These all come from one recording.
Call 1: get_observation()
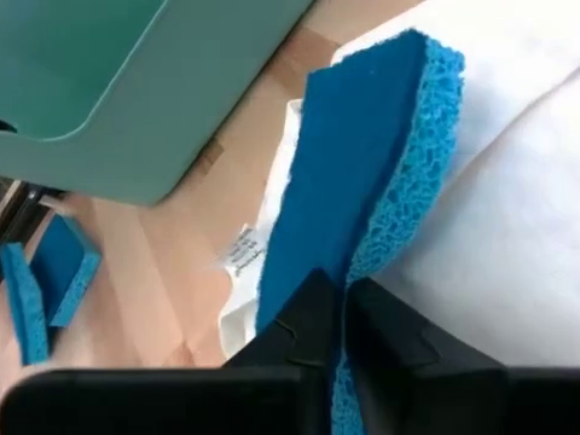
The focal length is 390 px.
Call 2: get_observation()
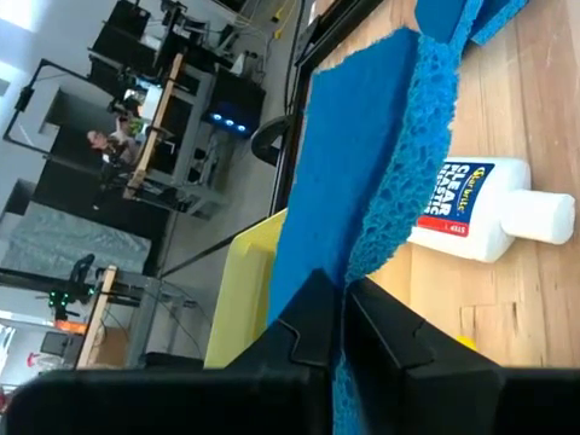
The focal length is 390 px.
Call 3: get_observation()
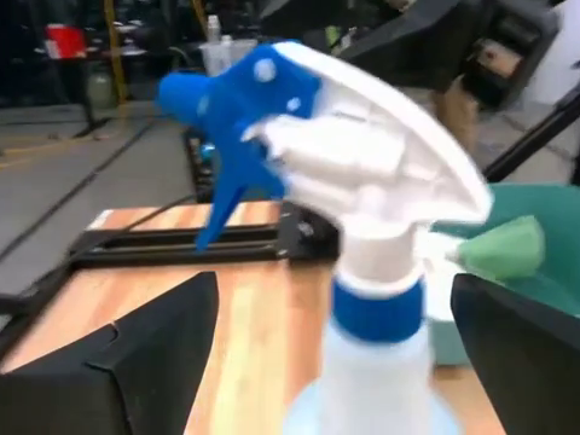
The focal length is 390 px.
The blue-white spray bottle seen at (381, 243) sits 0.111 m from the camera.
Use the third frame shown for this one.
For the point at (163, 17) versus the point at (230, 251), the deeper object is the point at (163, 17).
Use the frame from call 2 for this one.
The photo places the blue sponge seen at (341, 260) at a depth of 0.097 m.
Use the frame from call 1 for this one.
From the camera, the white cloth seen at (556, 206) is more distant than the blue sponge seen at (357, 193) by 0.029 m.
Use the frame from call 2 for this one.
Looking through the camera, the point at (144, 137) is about 3.475 m away.
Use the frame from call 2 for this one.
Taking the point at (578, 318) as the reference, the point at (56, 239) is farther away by 3.607 m.
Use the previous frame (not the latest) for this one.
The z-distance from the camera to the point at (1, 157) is 3.688 m.
